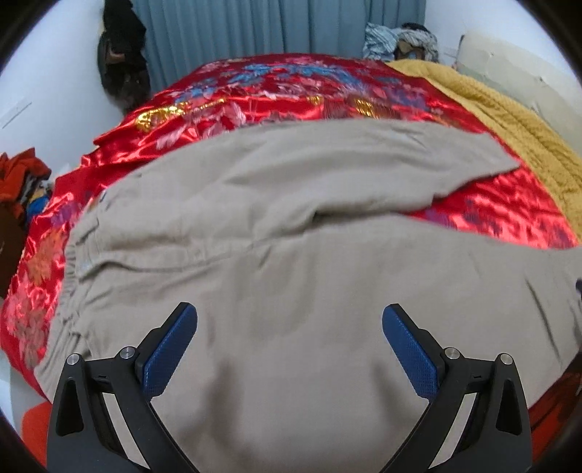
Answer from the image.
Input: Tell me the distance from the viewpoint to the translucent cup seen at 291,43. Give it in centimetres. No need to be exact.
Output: no translucent cup in view
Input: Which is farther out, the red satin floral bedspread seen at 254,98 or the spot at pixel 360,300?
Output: red satin floral bedspread seen at 254,98
